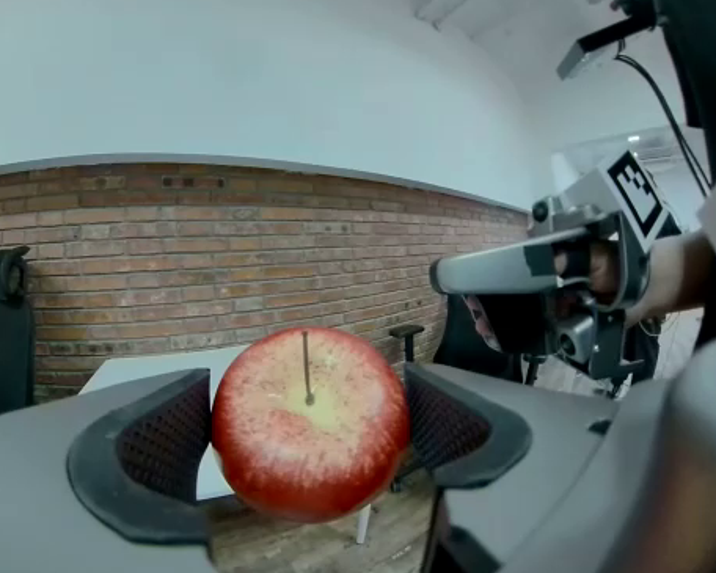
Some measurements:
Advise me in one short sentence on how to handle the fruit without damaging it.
Hold it gently but securely around its sides so it doesn't bruise or slip.
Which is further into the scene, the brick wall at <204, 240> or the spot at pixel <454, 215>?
The spot at pixel <454, 215>
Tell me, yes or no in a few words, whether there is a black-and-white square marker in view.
Yes, on the right.
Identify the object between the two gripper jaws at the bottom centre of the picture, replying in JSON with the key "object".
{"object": "apple"}
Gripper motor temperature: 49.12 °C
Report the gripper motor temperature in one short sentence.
The gripper motor temperature is 49.12 °C.
